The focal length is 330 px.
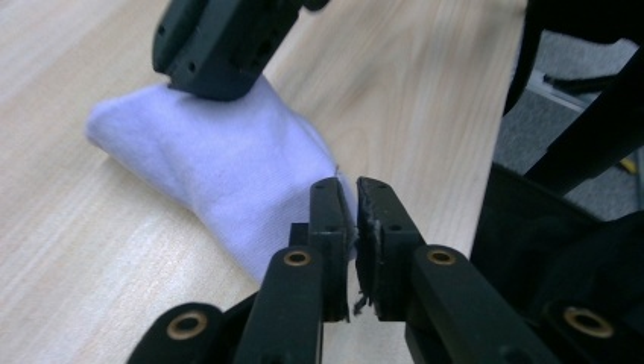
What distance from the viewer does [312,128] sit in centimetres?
14.0

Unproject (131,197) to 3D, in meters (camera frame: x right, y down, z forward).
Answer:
(-0.070, 0.006, 0.121)

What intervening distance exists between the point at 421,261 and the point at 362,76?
12.4 cm

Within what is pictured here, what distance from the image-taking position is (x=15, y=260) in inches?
4.16

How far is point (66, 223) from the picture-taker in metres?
0.113

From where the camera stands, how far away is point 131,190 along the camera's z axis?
12.2cm

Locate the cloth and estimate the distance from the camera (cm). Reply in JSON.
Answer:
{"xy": [211, 166], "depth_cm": 10.1}

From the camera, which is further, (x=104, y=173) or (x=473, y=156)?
(x=473, y=156)

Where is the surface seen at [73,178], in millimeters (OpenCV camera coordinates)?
(-91, -1, 120)

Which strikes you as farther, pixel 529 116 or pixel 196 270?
pixel 529 116

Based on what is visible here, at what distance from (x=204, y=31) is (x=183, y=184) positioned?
4.7 centimetres

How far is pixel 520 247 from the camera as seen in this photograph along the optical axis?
0.234 m

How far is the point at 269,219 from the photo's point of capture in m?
0.093

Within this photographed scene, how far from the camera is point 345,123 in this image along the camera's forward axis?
0.153 m

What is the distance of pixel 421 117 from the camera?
163mm

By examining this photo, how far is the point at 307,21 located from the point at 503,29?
4.82 inches

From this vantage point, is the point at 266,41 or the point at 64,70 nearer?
the point at 266,41

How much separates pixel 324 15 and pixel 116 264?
0.511 ft
